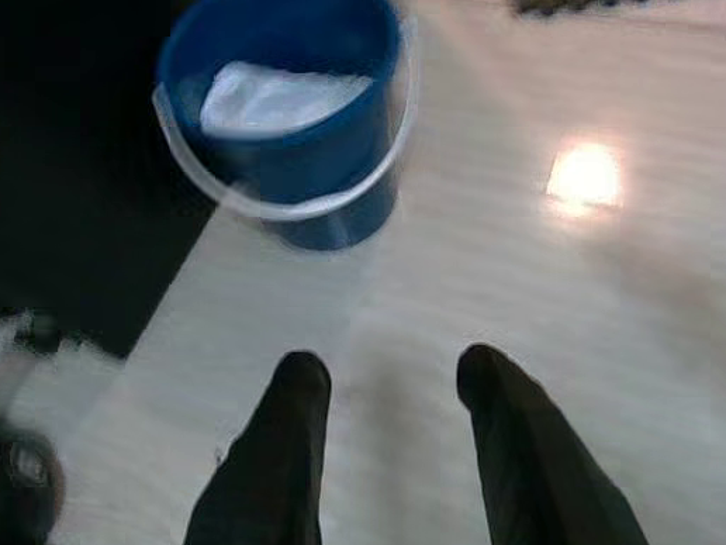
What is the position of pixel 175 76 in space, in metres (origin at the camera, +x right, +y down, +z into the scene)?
(-0.217, -0.226, 0.661)

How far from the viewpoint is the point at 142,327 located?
2.669 feet

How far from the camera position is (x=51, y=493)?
0.705 meters

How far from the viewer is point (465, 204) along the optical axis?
0.867 m

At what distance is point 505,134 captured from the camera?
918 millimetres

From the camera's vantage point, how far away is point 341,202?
713 millimetres

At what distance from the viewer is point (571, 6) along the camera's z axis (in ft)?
3.379

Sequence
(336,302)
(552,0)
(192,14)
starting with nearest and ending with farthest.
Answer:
(192,14) < (336,302) < (552,0)

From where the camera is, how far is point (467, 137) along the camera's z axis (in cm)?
93.0

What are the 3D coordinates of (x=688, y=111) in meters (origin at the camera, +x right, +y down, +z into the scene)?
(0.497, -0.245, 0.877)

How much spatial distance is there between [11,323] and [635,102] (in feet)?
3.188

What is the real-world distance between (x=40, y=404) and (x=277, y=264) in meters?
0.391

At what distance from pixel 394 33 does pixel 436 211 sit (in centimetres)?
29.3

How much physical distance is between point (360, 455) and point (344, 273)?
0.268 metres

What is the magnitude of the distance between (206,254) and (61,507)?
1.315 feet

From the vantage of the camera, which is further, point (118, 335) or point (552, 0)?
point (552, 0)

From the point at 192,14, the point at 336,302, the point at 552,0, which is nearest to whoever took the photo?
the point at 192,14

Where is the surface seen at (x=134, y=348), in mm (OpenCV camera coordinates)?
(-334, 111, 832)

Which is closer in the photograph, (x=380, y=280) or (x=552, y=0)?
(x=380, y=280)

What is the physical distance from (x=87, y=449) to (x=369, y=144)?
55.5 centimetres

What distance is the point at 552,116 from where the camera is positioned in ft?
3.014

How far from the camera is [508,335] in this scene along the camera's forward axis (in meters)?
0.755
